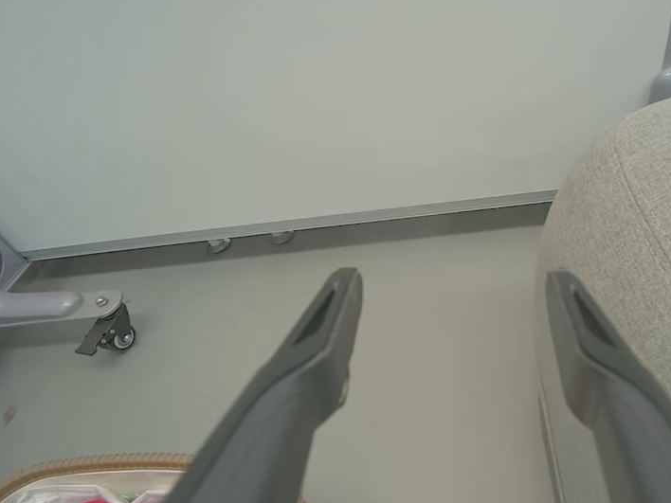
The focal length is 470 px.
* **foreground pick, the caster at [115, 336] vs the spot at [542, 479]:** The spot at [542, 479].
* **camera-to-spot at [71, 400] distance:** 68 cm.
* **measured depth of the spot at [296, 191]:** 66 cm.
